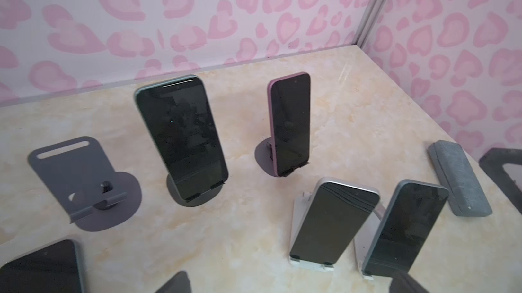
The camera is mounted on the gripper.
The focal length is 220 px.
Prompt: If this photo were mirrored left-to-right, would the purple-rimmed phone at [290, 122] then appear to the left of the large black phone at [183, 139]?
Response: yes

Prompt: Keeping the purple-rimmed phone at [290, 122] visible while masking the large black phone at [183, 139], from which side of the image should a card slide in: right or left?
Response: left

